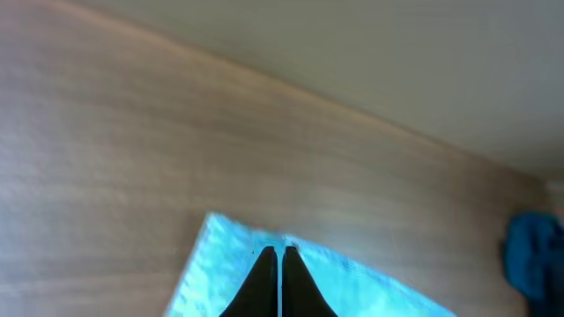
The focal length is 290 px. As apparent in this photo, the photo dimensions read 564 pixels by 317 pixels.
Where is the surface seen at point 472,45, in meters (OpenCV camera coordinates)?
(0.214, -0.129, 0.319)

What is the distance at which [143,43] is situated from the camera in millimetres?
294

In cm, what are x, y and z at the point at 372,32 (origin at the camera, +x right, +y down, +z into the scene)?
(9.6, -13.7, 30.5)

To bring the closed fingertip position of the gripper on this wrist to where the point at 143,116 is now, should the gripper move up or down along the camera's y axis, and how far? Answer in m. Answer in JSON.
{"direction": "up", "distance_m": 0.074}

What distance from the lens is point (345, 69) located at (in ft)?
1.193

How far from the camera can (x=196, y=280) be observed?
247 mm

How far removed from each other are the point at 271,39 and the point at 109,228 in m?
0.245

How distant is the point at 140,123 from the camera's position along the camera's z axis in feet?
0.875

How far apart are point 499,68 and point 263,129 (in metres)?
0.306

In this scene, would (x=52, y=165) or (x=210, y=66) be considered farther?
(x=210, y=66)

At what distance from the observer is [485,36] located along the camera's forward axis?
307mm

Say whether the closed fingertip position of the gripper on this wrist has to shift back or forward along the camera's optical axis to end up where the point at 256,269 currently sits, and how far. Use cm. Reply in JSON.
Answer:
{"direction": "back", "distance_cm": 2.0}

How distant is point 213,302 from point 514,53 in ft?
1.384

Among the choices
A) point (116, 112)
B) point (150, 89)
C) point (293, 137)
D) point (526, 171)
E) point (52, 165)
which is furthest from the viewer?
point (526, 171)

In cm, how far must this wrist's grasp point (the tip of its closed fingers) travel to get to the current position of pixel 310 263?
23.2

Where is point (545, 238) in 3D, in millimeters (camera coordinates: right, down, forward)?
(545, 163, 588)

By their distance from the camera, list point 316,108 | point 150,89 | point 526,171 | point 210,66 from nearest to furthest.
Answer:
1. point 150,89
2. point 210,66
3. point 316,108
4. point 526,171

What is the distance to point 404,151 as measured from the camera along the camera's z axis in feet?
1.577

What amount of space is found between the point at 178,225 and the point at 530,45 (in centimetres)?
42.1

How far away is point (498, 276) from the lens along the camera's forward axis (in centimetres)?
51.0

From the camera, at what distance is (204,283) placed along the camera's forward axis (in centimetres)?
24.9

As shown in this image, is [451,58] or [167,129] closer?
[167,129]

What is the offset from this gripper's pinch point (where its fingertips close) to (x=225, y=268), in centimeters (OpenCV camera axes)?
(-5.2, 6.6, 16.7)

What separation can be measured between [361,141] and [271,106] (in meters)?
0.154

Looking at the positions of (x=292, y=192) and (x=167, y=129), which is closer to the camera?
(x=167, y=129)

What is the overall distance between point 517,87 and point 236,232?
424mm

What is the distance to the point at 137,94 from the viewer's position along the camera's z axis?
0.274 m
